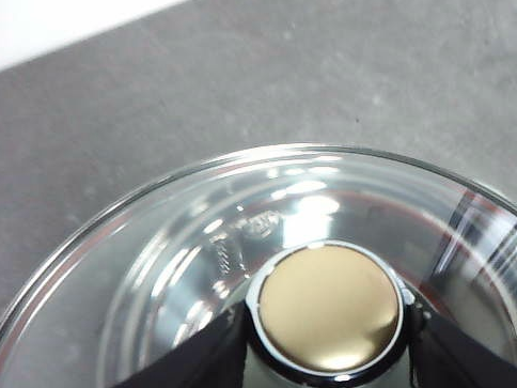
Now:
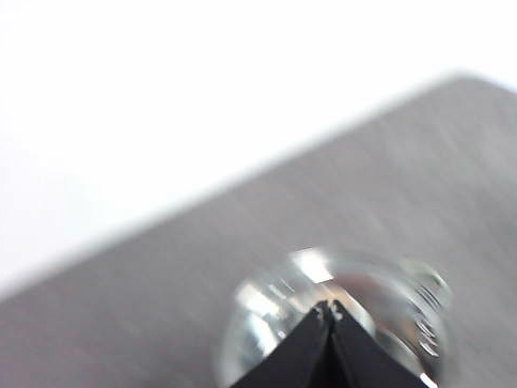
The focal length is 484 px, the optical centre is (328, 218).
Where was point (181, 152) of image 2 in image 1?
out of view
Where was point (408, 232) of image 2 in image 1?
[413, 105]
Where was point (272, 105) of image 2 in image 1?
out of view
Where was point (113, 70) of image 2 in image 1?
out of view
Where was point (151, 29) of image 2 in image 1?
out of view
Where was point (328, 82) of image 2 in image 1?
out of view
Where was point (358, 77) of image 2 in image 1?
out of view
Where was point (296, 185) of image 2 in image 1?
[243, 15]
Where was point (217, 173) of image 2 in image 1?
out of view
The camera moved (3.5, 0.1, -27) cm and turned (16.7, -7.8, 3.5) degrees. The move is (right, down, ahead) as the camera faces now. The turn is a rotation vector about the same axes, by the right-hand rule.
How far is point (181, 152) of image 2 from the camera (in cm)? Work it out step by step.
In image 1: out of view, so can't triangulate
Depth by eye: about 84.7 cm
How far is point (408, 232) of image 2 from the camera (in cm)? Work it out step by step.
In image 1: (413, 105)
Lens distortion: small
Without the rotation = (413, 105) rotated by (-16.7, 7.8, -3.5) degrees = (477, 240)
Shift in x = 477 - 408 = 69 px
Pixels from centre = 477 - 328 = 149 px
Depth = (focal length * move right - pixels from centre * move ahead) / shift = (484 * 3.5 - 149 * (-27)) / 69 = (1694 - (-4023)) / 69 = 5717 / 69 = 82.9 cm
